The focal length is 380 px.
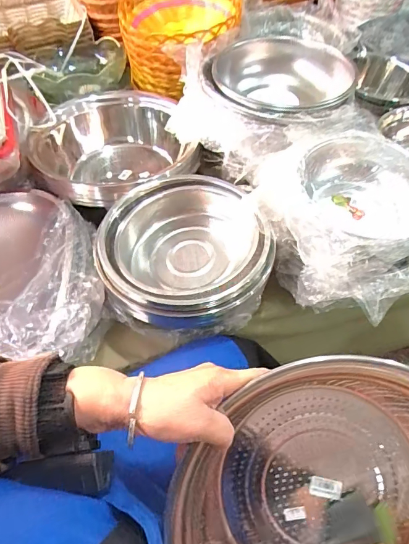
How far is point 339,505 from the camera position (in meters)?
0.403

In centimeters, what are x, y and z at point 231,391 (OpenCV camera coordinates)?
(2.2, 10.0, 32.2)

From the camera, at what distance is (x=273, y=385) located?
1.101 feet

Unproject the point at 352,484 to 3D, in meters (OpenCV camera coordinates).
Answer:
(0.157, 0.227, 0.410)

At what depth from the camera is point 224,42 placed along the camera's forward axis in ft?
2.713

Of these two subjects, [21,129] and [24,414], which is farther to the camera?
[21,129]

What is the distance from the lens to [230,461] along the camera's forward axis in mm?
415

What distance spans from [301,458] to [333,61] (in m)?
0.778

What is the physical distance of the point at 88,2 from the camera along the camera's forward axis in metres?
1.029

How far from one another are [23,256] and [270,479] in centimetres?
50.4

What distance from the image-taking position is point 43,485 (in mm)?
290

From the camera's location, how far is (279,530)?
0.406 metres

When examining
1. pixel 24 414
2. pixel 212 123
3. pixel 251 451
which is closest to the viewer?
pixel 24 414

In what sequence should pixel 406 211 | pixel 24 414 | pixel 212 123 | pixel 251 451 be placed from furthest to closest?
pixel 212 123
pixel 406 211
pixel 251 451
pixel 24 414

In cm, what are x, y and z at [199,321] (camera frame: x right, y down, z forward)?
(-0.7, 6.9, 53.9)

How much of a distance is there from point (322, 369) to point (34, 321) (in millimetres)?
356

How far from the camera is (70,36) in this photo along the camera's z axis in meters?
1.002

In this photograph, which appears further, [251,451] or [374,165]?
[374,165]

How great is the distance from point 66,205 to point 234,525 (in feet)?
1.776

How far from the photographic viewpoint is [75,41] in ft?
3.286

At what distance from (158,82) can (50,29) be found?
339 millimetres

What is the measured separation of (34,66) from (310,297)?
2.595 ft

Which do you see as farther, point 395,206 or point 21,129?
point 21,129
